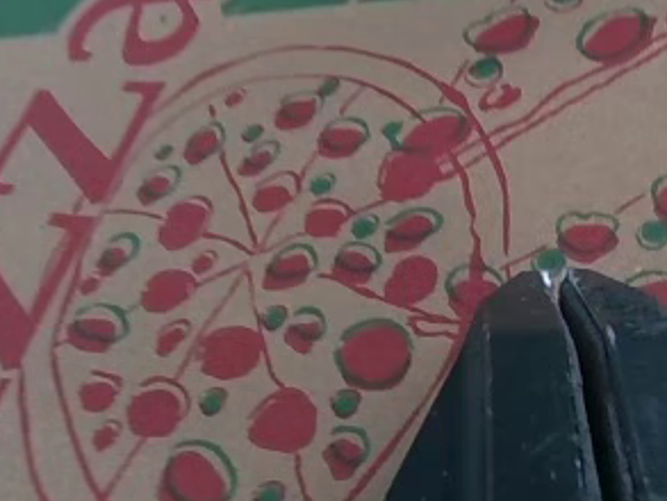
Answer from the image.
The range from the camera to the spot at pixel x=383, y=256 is 126 millimeters.
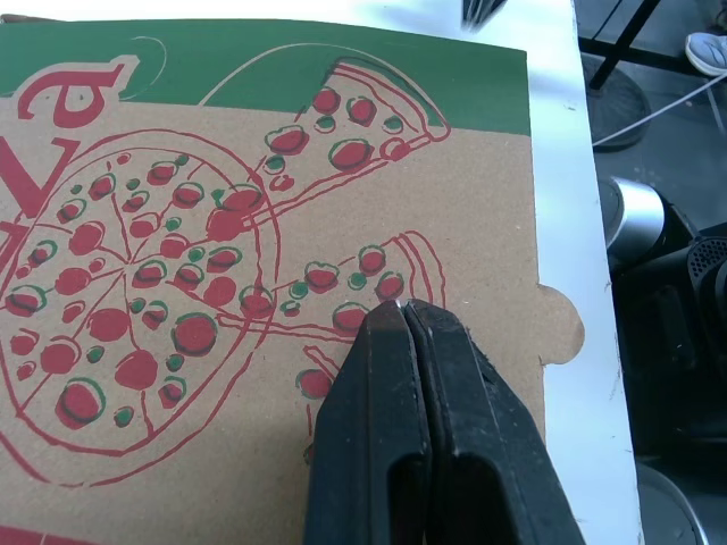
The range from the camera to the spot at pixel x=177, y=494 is 87 millimeters.
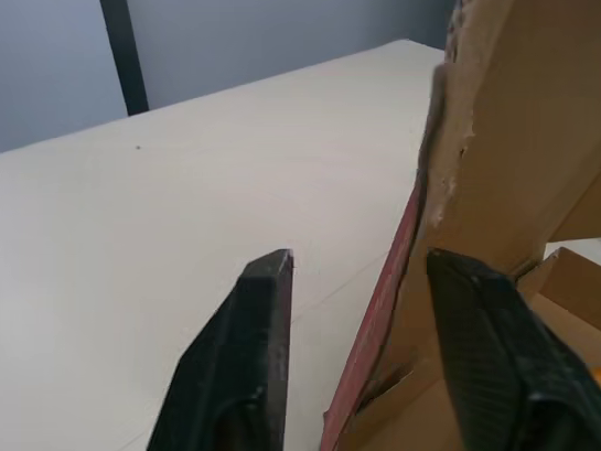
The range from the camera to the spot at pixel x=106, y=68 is 700 millimeters.
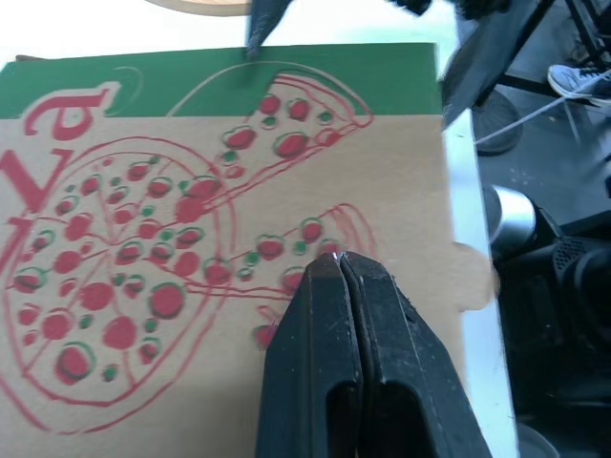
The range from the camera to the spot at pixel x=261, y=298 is 104 millimeters.
